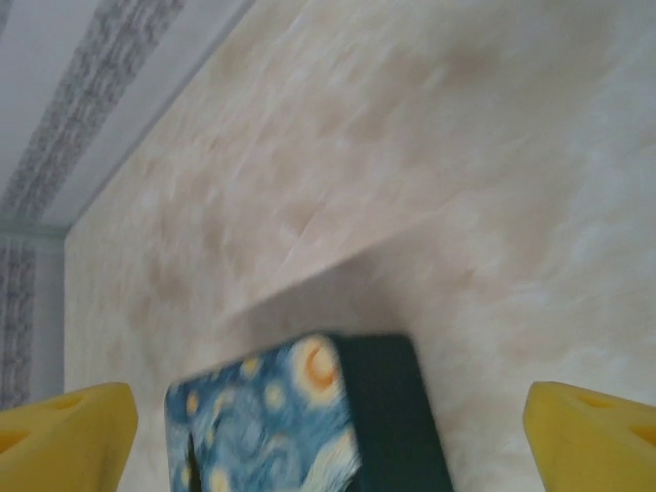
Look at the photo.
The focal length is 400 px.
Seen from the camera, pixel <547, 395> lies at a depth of 3.3 inches.
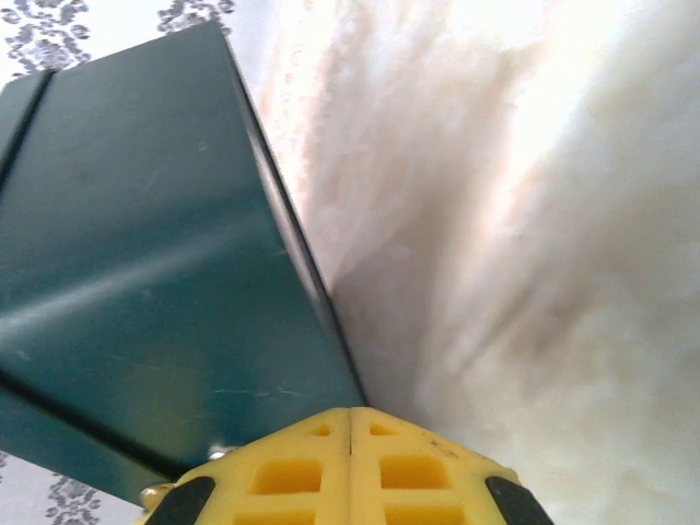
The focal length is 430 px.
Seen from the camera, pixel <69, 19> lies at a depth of 16.3 inches.
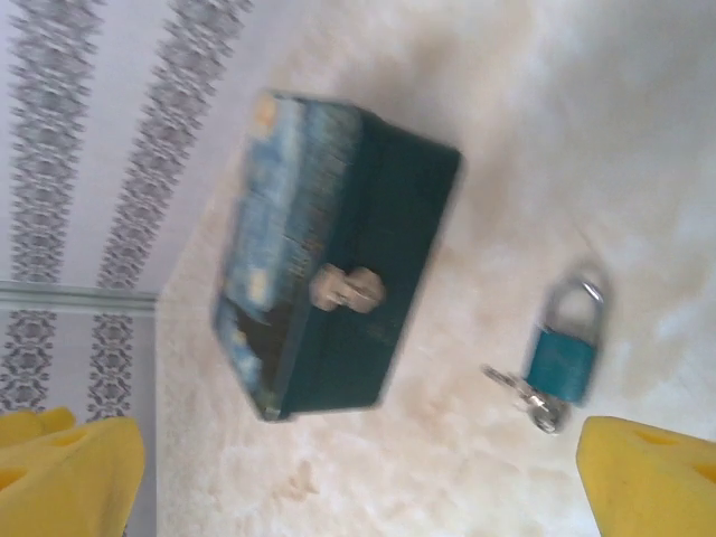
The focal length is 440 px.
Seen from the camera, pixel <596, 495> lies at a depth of 3.5 inches.
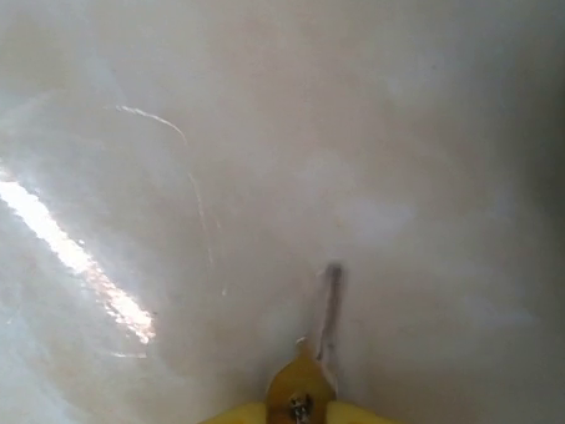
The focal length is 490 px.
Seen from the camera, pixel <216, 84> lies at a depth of 3.3 inches.
